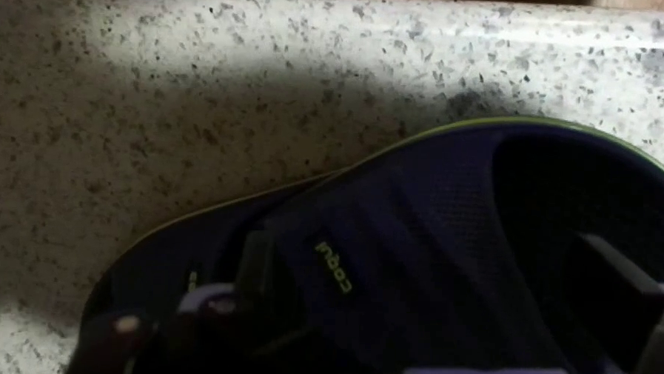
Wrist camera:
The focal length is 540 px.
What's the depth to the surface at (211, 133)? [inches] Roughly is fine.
11 inches.
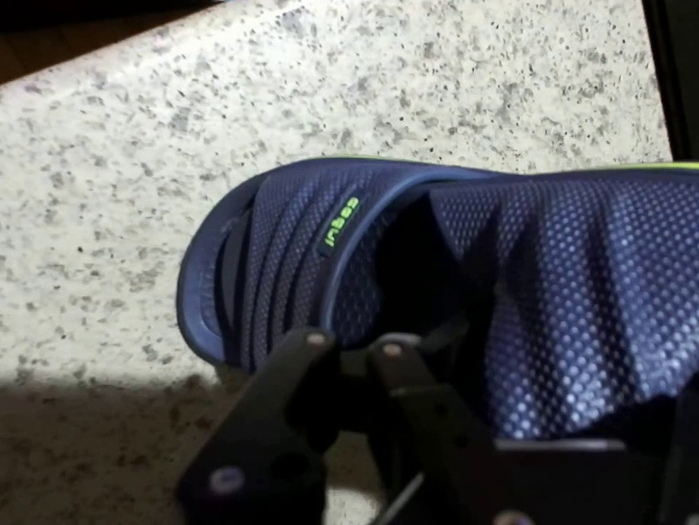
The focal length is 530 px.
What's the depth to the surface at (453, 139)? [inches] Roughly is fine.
13 inches.
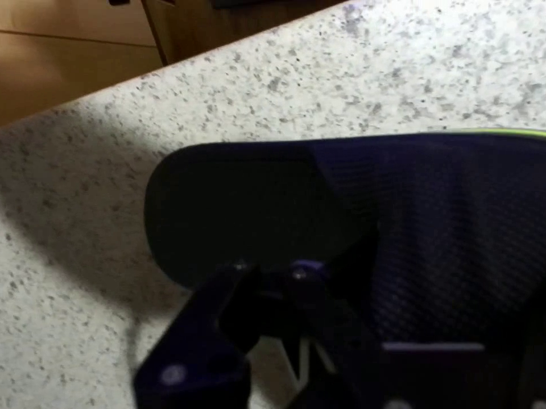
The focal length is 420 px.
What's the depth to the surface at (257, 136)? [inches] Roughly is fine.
15 inches.
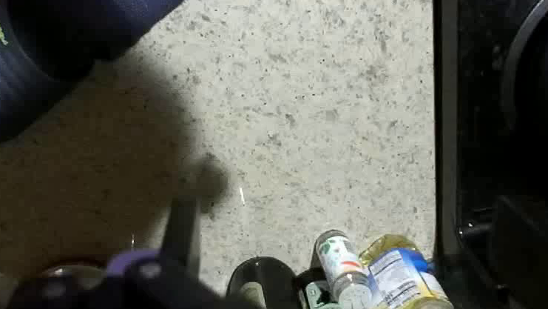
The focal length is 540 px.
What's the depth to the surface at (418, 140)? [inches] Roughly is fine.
27 inches.
